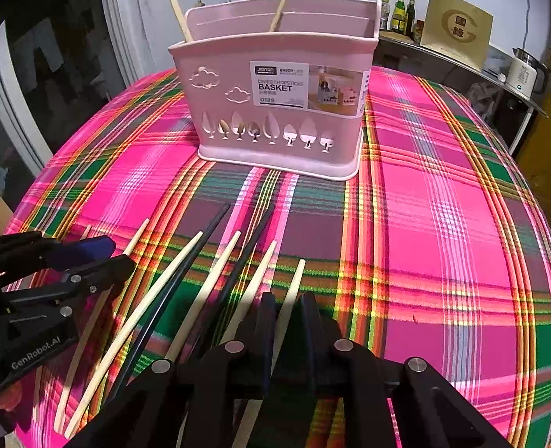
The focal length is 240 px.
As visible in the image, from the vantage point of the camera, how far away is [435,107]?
271 millimetres

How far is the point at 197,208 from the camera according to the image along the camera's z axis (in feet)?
0.561

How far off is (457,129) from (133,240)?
0.383m

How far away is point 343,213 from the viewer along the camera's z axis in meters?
0.157

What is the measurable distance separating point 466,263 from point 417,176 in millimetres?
86

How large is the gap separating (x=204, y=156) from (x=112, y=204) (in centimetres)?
10.0

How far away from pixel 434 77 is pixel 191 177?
1467 millimetres

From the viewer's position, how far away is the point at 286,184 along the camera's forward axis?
179 mm

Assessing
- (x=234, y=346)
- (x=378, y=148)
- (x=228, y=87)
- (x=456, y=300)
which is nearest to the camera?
(x=234, y=346)

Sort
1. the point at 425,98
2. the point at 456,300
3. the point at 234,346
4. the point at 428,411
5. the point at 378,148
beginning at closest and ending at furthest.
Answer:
the point at 428,411, the point at 234,346, the point at 456,300, the point at 378,148, the point at 425,98

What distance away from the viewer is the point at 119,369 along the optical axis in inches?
4.03

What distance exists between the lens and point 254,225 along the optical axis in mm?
158

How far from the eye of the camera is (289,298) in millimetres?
126

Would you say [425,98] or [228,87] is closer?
[228,87]

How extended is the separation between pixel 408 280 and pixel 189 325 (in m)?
0.130

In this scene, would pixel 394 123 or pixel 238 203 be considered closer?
pixel 238 203

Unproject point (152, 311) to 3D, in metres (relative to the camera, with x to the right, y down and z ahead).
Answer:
(-0.076, 0.052, 0.125)

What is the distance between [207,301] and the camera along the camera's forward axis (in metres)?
0.128

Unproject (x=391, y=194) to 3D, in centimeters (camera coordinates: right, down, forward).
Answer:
(8.7, -2.3, 16.5)

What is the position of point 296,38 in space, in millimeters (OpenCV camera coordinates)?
(10, -105, 105)

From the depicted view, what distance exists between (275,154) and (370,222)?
0.296 ft

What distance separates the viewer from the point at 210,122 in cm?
17.9

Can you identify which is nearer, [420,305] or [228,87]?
[420,305]
